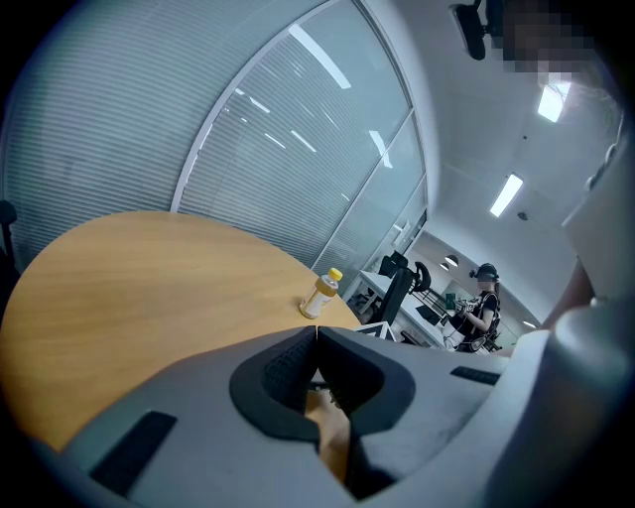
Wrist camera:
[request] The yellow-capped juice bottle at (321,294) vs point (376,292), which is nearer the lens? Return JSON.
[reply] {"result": "yellow-capped juice bottle at (321,294)"}
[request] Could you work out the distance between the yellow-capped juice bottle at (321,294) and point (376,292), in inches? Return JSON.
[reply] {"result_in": 40.3}
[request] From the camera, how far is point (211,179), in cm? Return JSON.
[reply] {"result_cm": 54.2}
